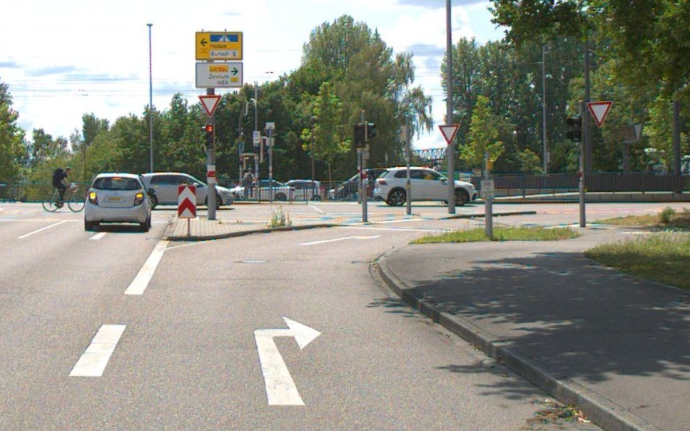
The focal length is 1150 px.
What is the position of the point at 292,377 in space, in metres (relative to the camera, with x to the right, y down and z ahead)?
(-0.41, 1.18, 8.85)

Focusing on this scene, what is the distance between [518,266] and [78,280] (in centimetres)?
638

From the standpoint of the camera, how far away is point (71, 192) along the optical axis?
144 feet

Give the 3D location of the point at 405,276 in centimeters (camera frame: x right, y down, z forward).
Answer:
(85, 83, 1660)

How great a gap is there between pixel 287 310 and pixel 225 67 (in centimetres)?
2735

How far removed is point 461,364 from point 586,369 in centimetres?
115

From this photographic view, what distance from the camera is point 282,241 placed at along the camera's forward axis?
2647 cm

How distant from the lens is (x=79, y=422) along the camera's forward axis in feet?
23.4

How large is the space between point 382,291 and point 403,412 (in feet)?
25.8

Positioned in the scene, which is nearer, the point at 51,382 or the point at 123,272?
the point at 51,382

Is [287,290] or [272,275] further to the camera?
[272,275]

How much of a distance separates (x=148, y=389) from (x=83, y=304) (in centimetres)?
537

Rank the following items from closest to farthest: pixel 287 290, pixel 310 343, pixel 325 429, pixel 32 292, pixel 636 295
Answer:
pixel 325 429
pixel 310 343
pixel 636 295
pixel 32 292
pixel 287 290

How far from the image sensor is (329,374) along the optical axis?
8964 mm

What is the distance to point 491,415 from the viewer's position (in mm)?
7788

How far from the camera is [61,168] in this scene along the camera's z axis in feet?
144

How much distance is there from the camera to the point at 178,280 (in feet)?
54.9

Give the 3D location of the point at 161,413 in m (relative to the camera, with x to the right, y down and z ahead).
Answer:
(-1.19, 1.23, 7.45)

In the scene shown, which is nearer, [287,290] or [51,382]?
[51,382]

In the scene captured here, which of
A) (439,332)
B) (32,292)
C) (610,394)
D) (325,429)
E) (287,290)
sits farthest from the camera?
(287,290)

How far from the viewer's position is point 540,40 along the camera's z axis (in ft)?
69.9

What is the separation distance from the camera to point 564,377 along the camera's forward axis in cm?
854

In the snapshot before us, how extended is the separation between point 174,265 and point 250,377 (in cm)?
1073
